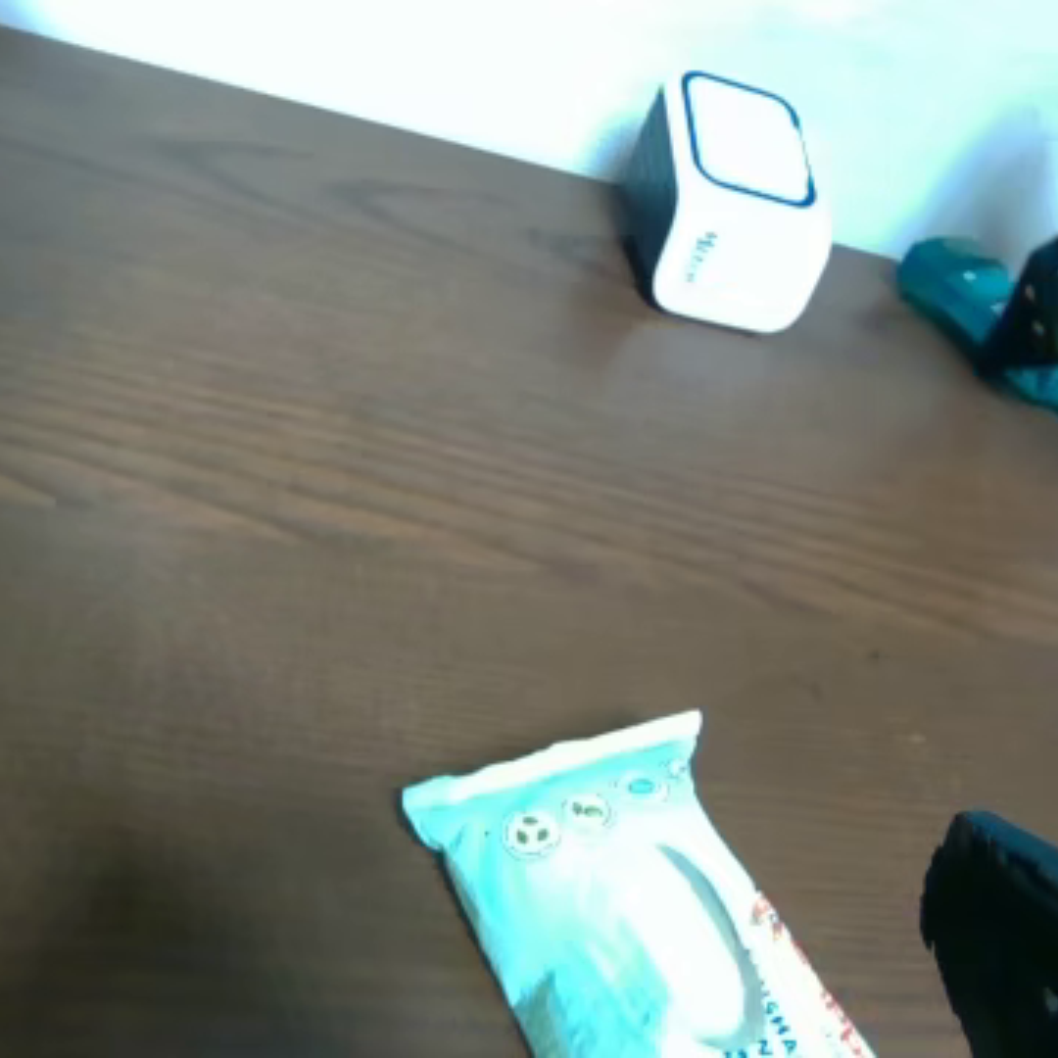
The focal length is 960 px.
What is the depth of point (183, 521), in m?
0.298
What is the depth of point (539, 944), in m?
0.219
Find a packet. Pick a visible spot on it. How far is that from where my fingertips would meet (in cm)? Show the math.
Where the fingertips would meet: pixel (453, 869), depth ≈ 9.5 cm
Packet: pixel (648, 959), depth ≈ 20.5 cm
Forward = object depth − fingertip depth = 20.5 − 9.5 = 11.0 cm
Right of the fingertips ≈ 4.1 cm
Down from the fingertips ≈ 5.9 cm
Total distance = √(forward² + right² + down²) = √(11.0² + 4.1² + 5.9²) = 13.1 cm
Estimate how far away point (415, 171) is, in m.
0.520
